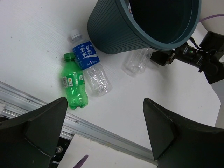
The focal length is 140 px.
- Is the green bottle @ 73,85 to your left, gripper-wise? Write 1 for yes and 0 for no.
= 1
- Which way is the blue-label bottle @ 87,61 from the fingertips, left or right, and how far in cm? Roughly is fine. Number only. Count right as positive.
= -6
